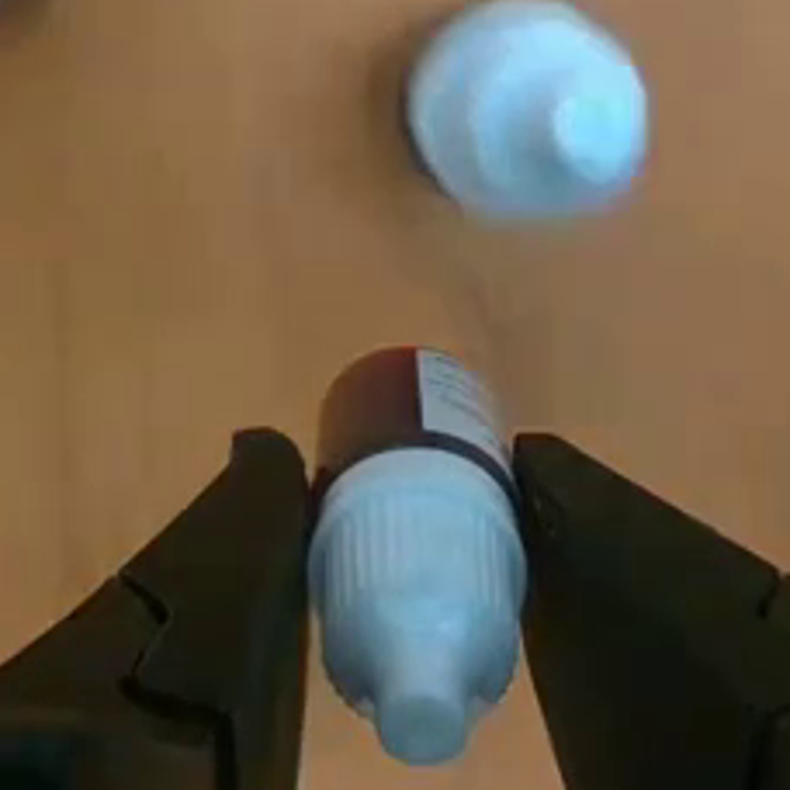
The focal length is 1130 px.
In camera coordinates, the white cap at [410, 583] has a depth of 9 centimetres.
